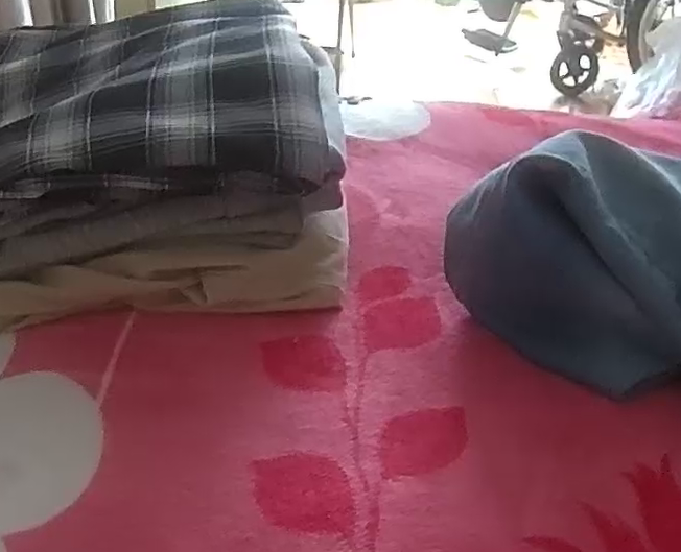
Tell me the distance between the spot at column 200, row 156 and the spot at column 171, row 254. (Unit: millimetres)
69 mm.

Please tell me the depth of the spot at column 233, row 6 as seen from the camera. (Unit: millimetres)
539 mm.

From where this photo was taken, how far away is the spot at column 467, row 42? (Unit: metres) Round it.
2.33 m.

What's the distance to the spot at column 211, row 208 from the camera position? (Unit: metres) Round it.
0.42 m.

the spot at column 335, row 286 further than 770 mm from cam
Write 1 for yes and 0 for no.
0

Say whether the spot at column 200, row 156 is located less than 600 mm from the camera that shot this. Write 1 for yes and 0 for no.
1

